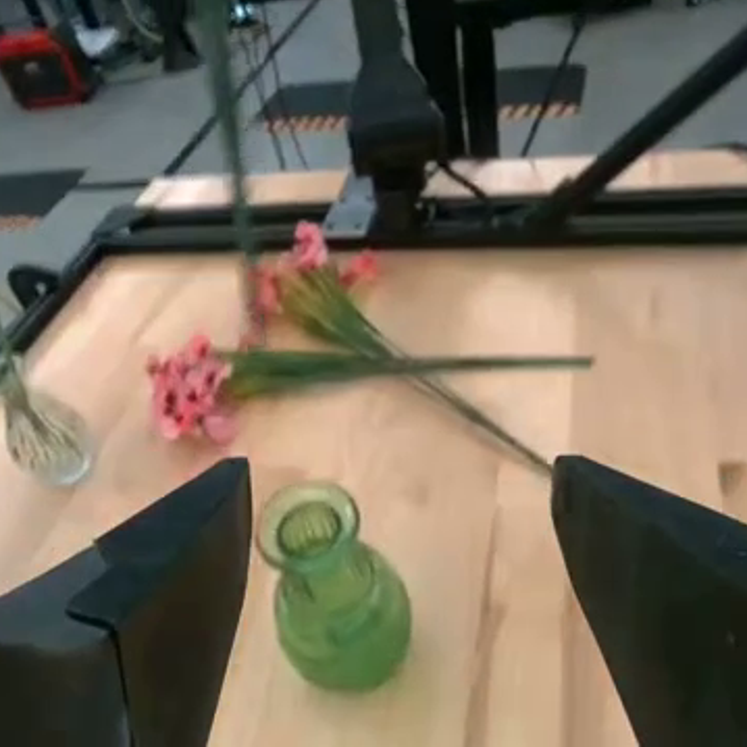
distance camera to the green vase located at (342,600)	33.6 cm
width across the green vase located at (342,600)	6.5 cm
